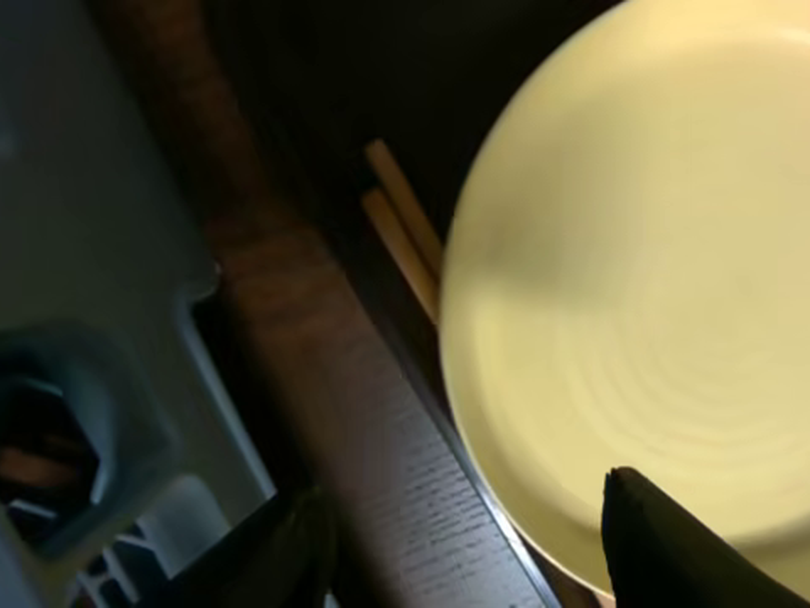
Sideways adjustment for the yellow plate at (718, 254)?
8.3 cm right
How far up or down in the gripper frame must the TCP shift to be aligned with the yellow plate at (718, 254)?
1.1 cm up
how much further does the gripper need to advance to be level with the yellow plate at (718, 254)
approx. 9.1 cm
